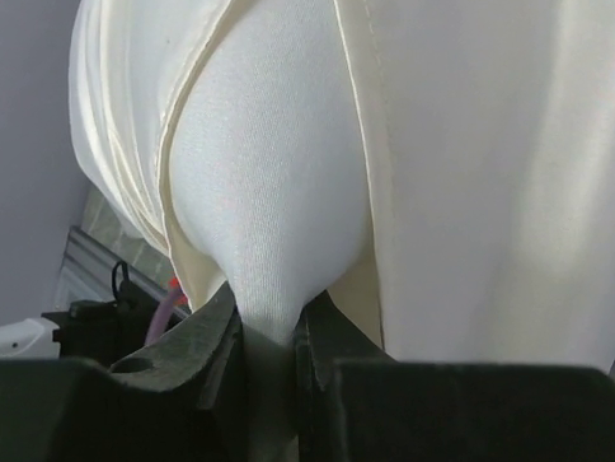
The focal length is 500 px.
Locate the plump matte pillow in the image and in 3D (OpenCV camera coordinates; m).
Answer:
(273, 162), at (-0.007, -0.013, 0.097)

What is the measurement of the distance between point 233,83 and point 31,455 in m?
0.083

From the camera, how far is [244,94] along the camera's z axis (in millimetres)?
99

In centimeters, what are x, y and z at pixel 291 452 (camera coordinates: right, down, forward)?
(-0.3, 4.6, 10.6)

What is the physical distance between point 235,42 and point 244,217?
36 millimetres

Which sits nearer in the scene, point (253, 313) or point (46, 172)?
point (253, 313)

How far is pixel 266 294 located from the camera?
10.1 centimetres

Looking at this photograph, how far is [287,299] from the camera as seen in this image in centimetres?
10.2

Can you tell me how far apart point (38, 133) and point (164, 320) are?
1.210ft

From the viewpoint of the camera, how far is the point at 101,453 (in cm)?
3.7

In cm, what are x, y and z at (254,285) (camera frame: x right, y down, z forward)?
(-1.1, 1.1, 10.1)

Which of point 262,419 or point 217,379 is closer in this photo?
point 217,379

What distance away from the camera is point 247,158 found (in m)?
0.098

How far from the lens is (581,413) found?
32mm

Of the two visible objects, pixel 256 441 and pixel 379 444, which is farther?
pixel 256 441

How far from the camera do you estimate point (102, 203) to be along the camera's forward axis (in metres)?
0.763

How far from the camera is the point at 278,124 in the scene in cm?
9.8
